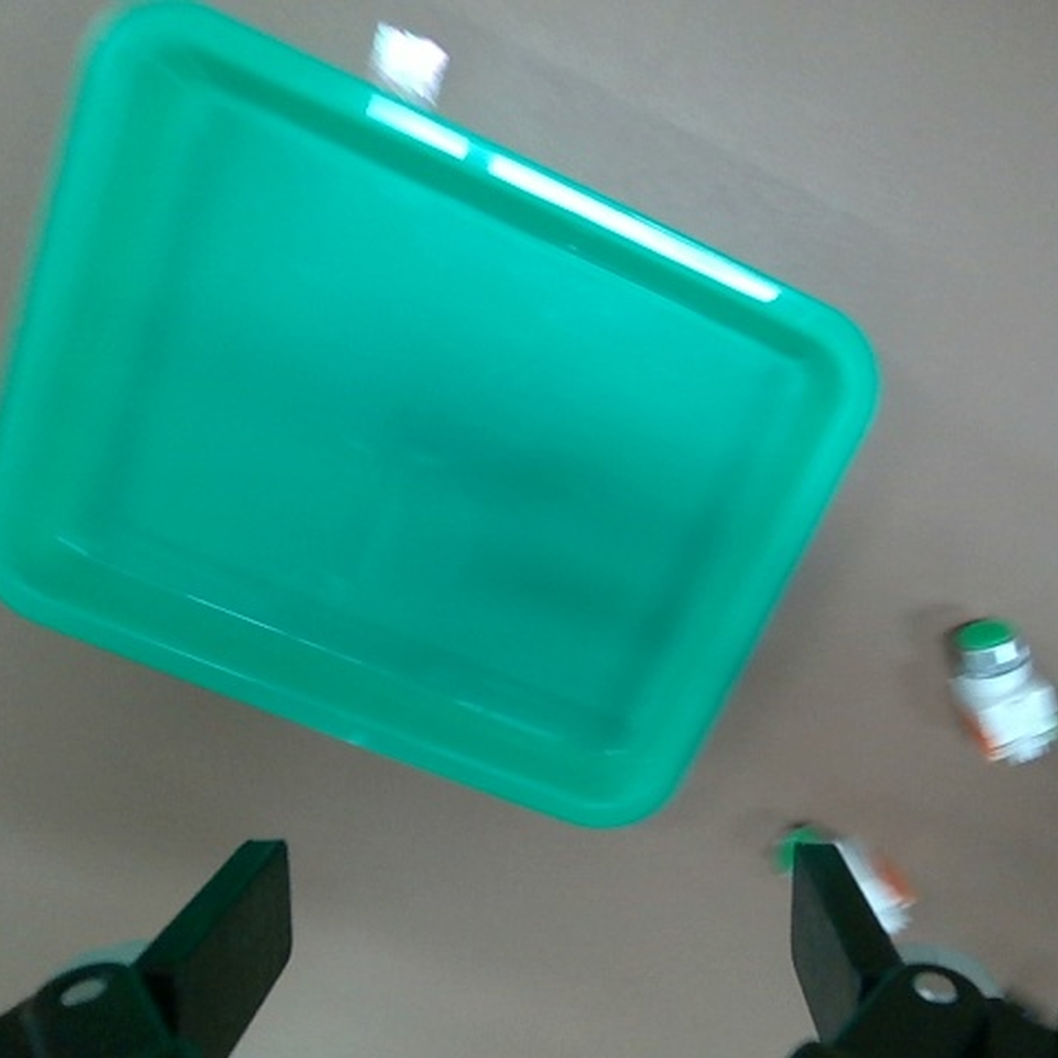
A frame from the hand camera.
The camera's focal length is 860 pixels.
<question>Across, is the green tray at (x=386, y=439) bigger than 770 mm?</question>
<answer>No.</answer>
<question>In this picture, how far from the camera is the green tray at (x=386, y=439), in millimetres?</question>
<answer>~391 mm.</answer>
